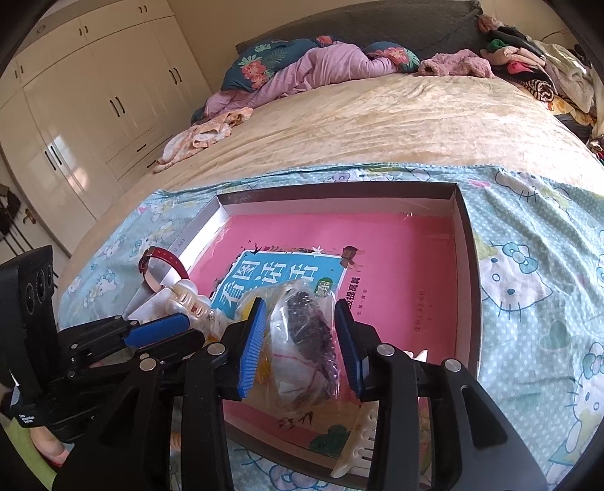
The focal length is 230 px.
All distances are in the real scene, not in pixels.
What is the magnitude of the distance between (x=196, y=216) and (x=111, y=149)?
213.2 cm

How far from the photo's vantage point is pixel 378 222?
216 millimetres

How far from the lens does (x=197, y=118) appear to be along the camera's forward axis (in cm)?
116.0

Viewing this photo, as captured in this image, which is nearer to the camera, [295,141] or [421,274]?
[421,274]

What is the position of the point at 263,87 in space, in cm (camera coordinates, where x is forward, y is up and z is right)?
(110.8, 94.0, -21.2)

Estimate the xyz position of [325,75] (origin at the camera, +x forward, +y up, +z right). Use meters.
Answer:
(1.011, 0.947, 0.140)

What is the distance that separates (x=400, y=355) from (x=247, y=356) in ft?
0.177

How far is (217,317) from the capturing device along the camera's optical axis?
172 millimetres

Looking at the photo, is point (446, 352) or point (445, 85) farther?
point (445, 85)

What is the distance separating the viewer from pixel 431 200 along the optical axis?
0.189 m

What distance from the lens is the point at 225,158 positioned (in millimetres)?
533

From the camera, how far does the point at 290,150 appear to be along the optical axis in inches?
17.04

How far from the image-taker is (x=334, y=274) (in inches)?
7.46

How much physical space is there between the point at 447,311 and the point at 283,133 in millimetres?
561

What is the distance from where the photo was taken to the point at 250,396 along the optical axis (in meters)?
0.137

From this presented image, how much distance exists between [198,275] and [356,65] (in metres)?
1.287

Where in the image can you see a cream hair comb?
[362,446]
